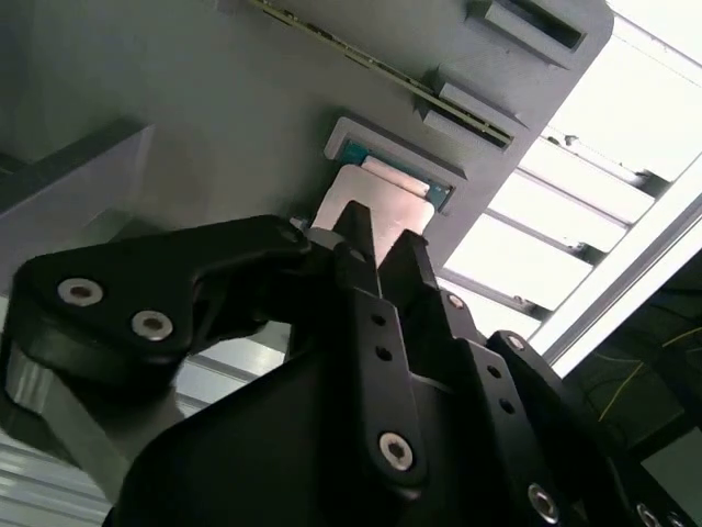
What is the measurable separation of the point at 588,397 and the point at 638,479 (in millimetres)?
1587

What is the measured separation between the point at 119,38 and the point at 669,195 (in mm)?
238

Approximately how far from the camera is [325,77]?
16.6cm

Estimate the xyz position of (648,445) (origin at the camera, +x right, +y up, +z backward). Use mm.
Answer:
(1068, -656, -1531)

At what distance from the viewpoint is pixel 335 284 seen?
4.08 inches

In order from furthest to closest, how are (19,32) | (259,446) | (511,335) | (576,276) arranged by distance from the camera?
(576,276) > (19,32) > (511,335) > (259,446)

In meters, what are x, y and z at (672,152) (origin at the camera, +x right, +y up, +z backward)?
(0.137, 0.046, -0.182)

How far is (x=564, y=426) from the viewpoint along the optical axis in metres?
0.095

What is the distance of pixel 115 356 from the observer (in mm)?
62

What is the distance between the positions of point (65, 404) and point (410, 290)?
0.088 meters

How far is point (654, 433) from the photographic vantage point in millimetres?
1515

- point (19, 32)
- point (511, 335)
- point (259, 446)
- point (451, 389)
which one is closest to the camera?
point (259, 446)

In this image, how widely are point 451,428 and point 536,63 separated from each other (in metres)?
0.139

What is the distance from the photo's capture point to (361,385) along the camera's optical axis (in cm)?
7.1

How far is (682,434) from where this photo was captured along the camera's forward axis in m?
1.461

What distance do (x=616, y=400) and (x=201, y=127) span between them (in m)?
1.650

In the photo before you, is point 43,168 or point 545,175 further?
point 545,175

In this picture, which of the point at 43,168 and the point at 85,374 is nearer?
the point at 85,374

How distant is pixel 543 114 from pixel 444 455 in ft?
0.470

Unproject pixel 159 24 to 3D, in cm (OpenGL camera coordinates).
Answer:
(-7.1, 8.8, -16.0)

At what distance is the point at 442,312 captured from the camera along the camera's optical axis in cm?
11.2

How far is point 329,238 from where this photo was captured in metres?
0.124
